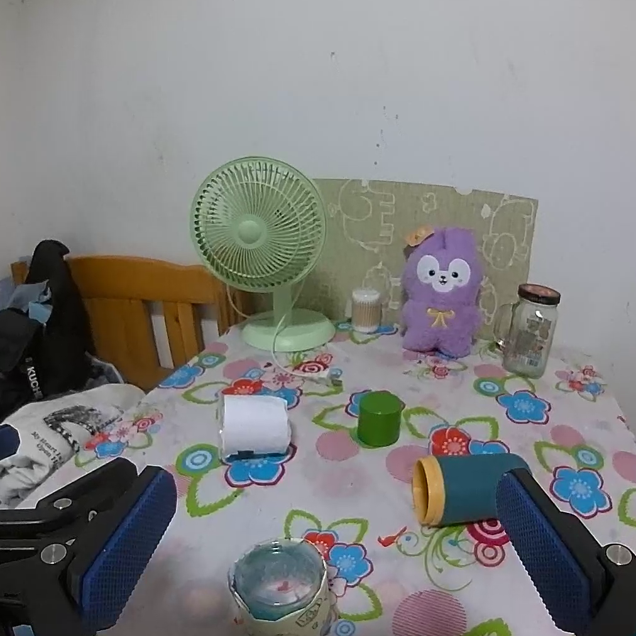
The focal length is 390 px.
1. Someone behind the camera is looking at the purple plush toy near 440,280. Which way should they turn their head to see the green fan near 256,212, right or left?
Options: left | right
left
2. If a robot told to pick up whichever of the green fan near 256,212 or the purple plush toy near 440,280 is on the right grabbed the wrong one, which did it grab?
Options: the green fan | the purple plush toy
the green fan
